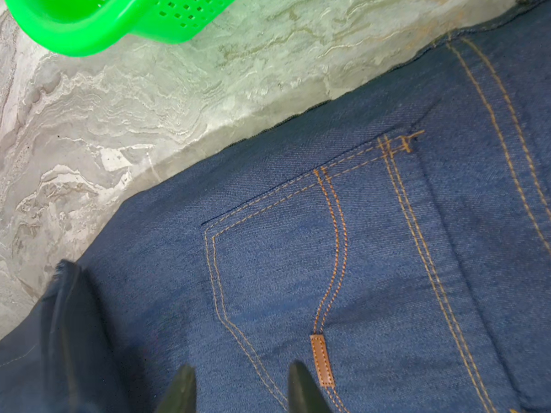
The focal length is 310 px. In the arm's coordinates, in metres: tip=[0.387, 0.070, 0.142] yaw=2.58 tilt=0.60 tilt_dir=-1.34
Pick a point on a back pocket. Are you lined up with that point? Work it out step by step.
Back pocket: at (344, 297)
Spot straight below the gripper: (311, 281)
Offset right in the picture ≈ 0.019 m
Offset up in the picture ≈ -0.008 m
Picture right, in the arm's axes = (cos(yaw), sin(yaw)) = (cos(2.58), sin(2.58)) = (-0.846, 0.533)
Picture up, in the arm's axes = (-sin(yaw), cos(yaw)) = (-0.533, -0.846)
Move = offset right × picture right + offset up × picture up = 0.019 × (-0.846, 0.533) + (-0.008) × (-0.533, -0.846) = (-0.012, 0.017) m
New position = tip + move = (0.387, 0.070) + (-0.012, 0.017) = (0.375, 0.087) m
Distance to move = √((-0.012)² + 0.017²) = 0.021 m
Lined up (within 0.02 m)? 0.021 ≥ 0.02, so no
